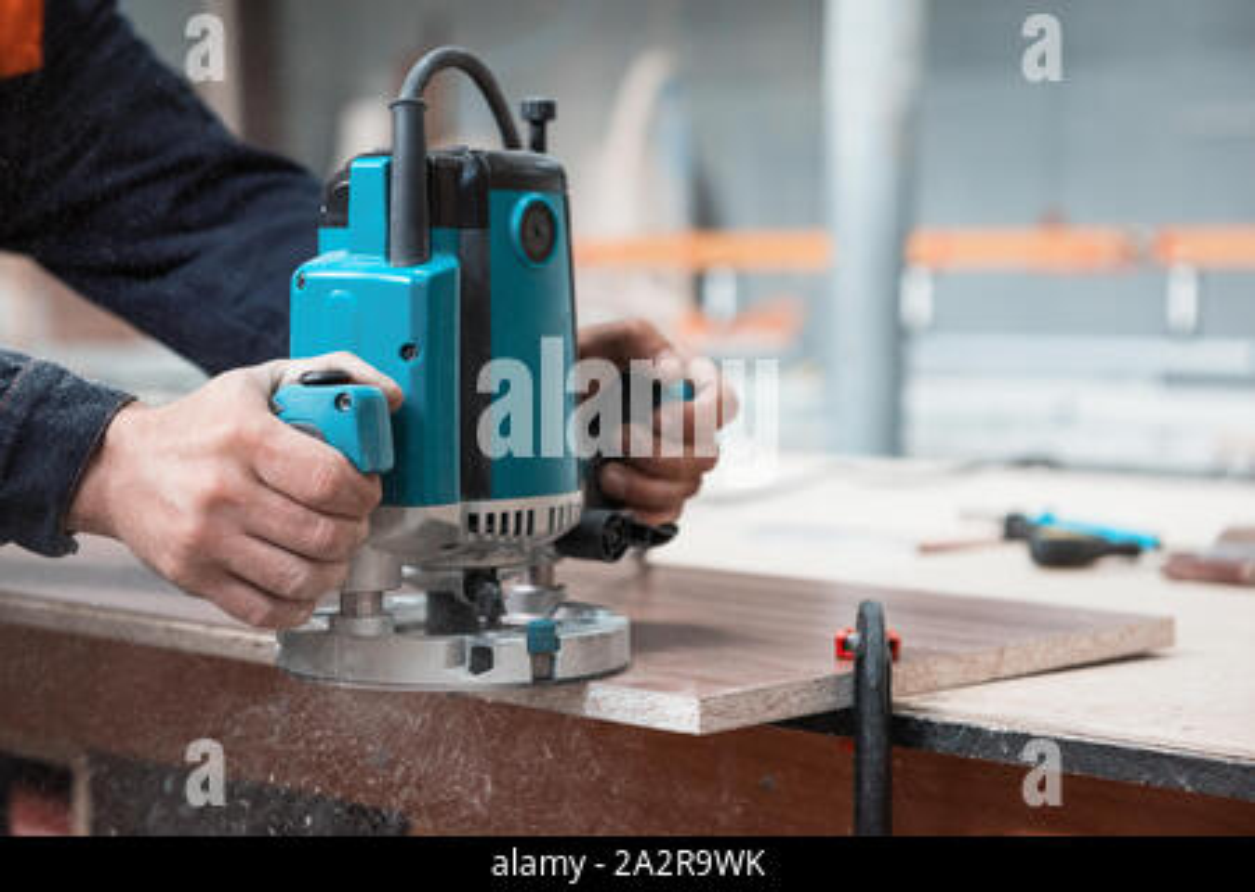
From one end to the other, the plunge router is roughly 0.31 metres.
The camera is separated from the plunge router by 1.21 metres.
